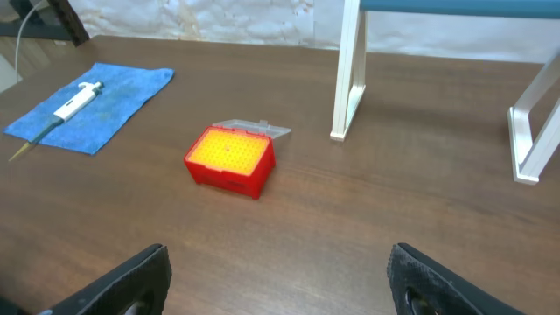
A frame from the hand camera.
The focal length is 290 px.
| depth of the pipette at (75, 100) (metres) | 0.700 |
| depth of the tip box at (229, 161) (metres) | 0.438 |
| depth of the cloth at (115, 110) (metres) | 0.670 |
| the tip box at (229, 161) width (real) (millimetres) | 135 |
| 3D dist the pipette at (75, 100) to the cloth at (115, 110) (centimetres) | 12.3 |
